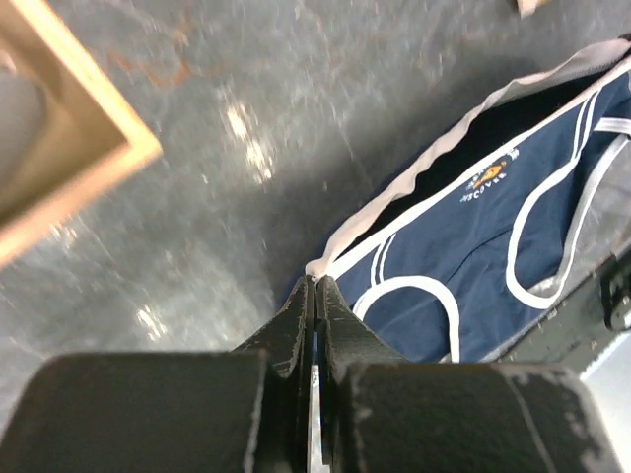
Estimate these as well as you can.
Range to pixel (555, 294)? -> 33.1 centimetres
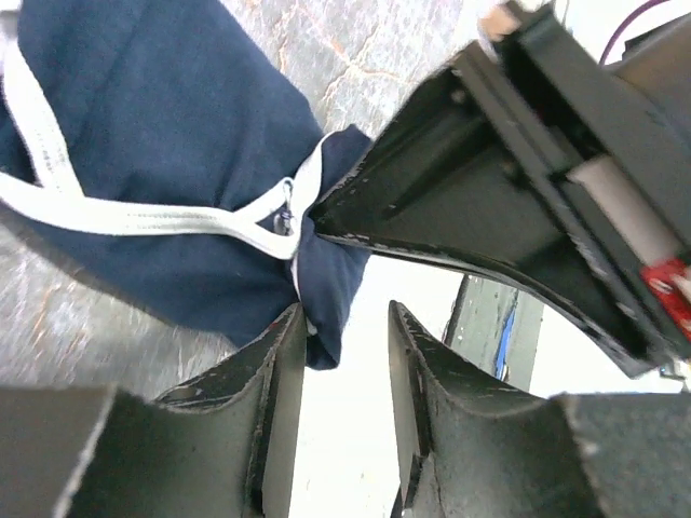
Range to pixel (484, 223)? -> 12.4 centimetres
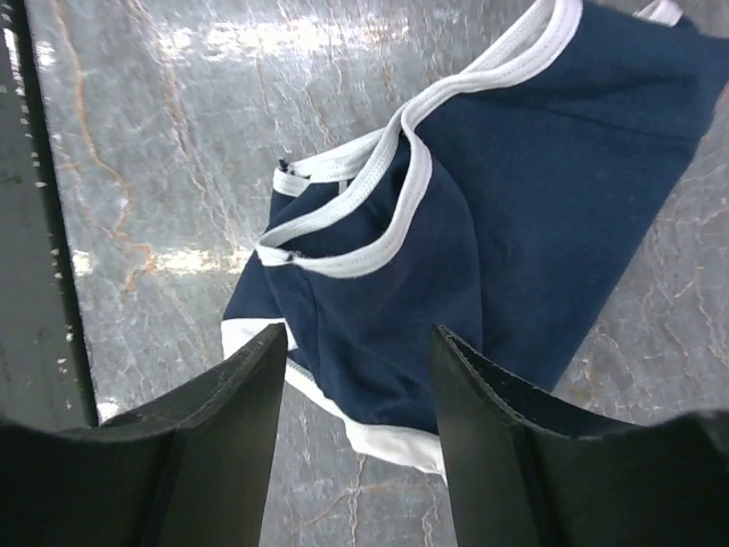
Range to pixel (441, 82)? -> 16.3 centimetres
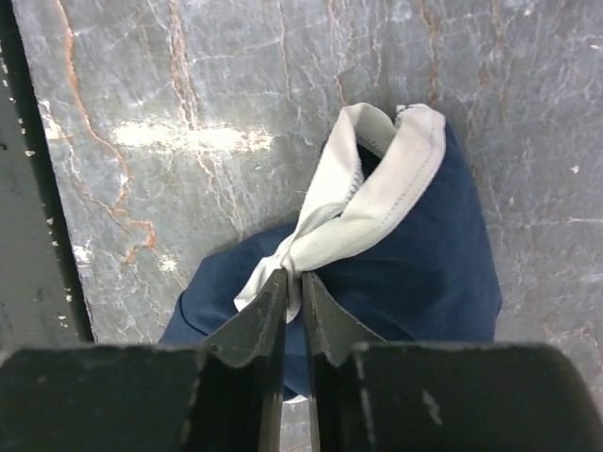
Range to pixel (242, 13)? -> 12.8 centimetres
